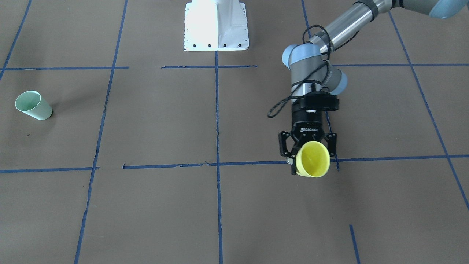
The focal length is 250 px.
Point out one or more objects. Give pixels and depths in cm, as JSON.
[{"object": "green plastic cup", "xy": [32, 103], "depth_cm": 84.3}]
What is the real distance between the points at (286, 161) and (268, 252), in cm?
28.6
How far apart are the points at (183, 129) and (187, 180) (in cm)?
18.1
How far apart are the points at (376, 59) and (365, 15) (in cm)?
36.0
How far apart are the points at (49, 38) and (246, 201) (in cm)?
101.0
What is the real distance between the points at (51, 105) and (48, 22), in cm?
42.3
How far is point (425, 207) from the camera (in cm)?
80.9
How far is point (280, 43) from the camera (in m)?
1.065
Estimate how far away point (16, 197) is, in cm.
76.7
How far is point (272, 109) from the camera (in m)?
0.931
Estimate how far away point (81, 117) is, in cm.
88.3
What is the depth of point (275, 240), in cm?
74.9
